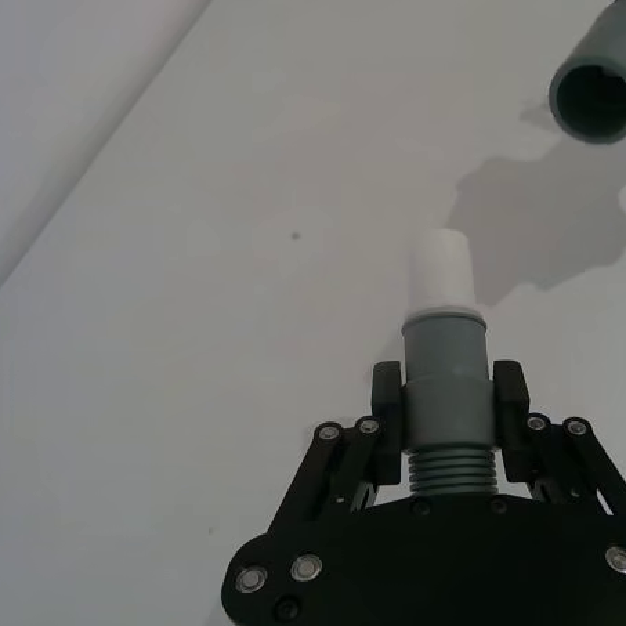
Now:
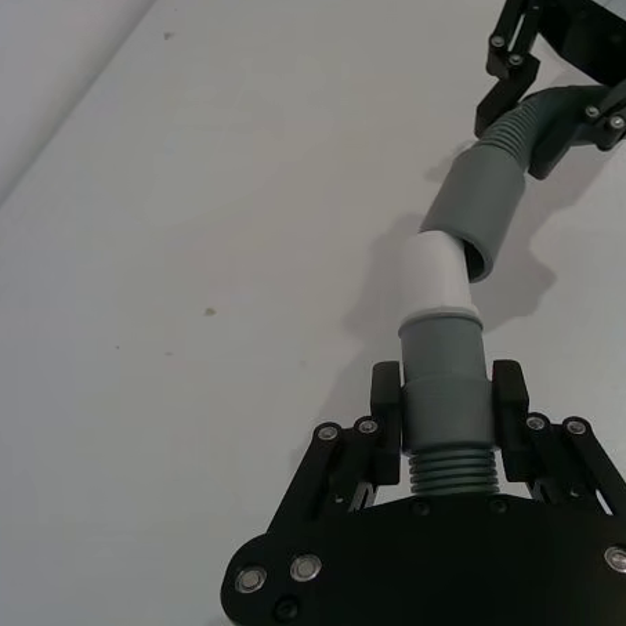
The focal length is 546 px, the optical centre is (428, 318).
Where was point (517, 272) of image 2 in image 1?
[603, 221]
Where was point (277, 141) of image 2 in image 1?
[372, 80]
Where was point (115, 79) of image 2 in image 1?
[224, 15]
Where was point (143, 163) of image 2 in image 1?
[246, 96]
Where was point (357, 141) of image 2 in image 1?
[450, 83]
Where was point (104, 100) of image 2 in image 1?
[213, 34]
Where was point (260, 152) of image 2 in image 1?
[356, 90]
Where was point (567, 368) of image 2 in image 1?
out of view
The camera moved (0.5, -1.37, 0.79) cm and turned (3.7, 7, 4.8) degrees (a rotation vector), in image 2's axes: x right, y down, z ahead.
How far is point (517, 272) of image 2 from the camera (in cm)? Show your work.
Same point in image 1: (603, 221)
Lens distortion: small
Corrected for the turn = (603, 221) rotated by (-3.7, -7, -4.8) degrees = (524, 248)
Parallax in y = 248 − 272 = -24 px
Pixels from centre = 248 − 318 = -70 px
Depth = (focal length × move down − pixels from centre × move ahead) ÷ parallax = (546 × (-1.37) − (-70) × 0.79) ÷ (-24) = (-748.02 − (-55.3)) ÷ (-24) = -692.72 ÷ (-24) = 28.9 cm
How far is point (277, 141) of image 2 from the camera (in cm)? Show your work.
Same point in image 1: (372, 80)
Lens distortion: small
Corrected for the turn = (372, 80) rotated by (-3.7, -7, -4.8) degrees = (287, 124)
Parallax in y = 124 − 141 = -17 px
Pixels from centre = 124 − 318 = -194 px
Depth = (focal length × move down − pixels from centre × move ahead) ÷ parallax = (546 × (-1.37) − (-194) × 0.79) ÷ (-17) = (-748.02 − (-153.26)) ÷ (-17) = -594.76 ÷ (-17) = 35.0 cm
